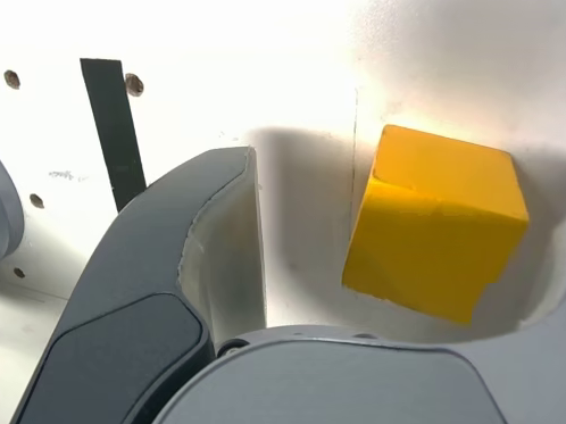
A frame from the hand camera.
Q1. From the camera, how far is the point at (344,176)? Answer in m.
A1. around 0.166 metres

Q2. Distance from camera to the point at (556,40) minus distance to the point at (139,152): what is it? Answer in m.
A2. around -0.063 metres

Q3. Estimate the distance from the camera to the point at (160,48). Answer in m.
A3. around 0.159 metres

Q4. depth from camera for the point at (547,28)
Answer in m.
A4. around 0.124 metres

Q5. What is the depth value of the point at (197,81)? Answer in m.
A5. around 0.162 metres

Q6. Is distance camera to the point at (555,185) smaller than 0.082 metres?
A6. no

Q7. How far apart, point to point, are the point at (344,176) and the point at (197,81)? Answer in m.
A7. around 0.066 metres

